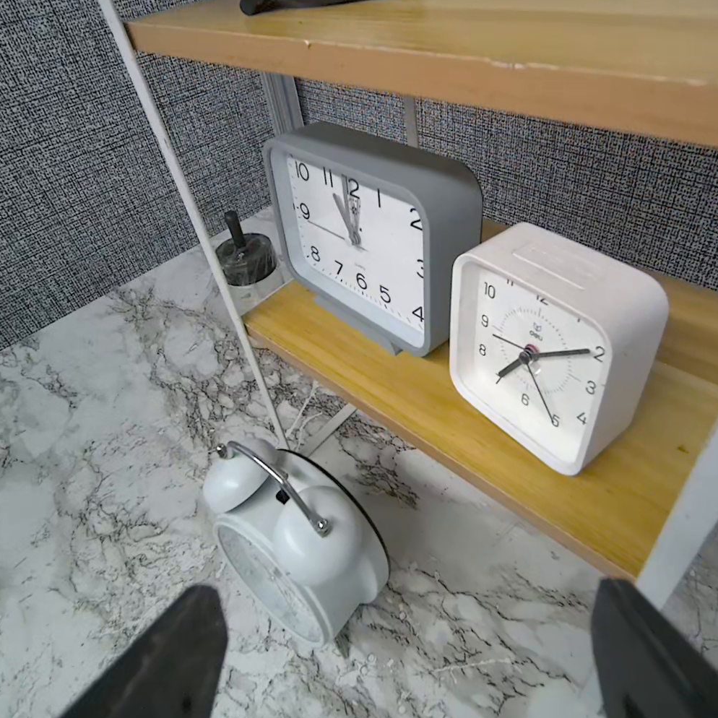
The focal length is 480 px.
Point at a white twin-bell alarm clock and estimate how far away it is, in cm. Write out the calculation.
Position in the image: (302, 547)
Opposite edges: (220, 445), (355, 610)
Span in the image = sqrt((355 - 220)^2 + (610 - 445)^2) = 213 px
Actual span ≈ 12.5 cm
Depth = focal length * actual span / span in the image = 480 * 12.5 / 213 = 28.2 cm
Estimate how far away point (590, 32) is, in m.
0.131
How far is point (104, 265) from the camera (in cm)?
75.9
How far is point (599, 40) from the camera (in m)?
0.126
